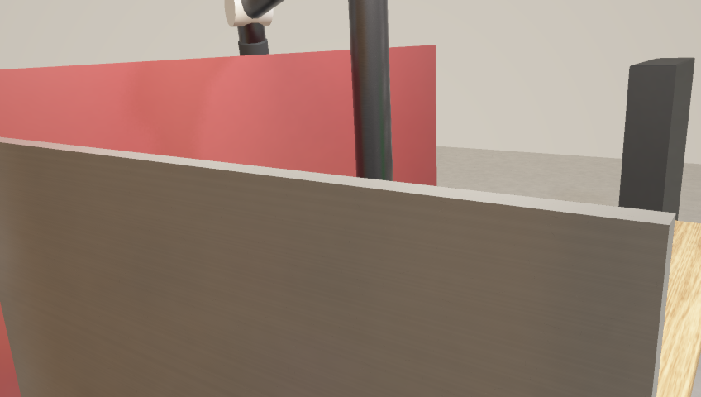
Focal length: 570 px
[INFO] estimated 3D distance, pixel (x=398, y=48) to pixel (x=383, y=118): 2.5 ft.
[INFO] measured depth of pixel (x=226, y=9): 4.1 ft.
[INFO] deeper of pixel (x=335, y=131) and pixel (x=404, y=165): Pixel (x=404, y=165).
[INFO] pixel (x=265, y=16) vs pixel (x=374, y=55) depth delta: 1.2 ft.
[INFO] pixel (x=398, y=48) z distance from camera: 5.2 ft.
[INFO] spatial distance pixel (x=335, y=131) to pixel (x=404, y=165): 1.2 ft.
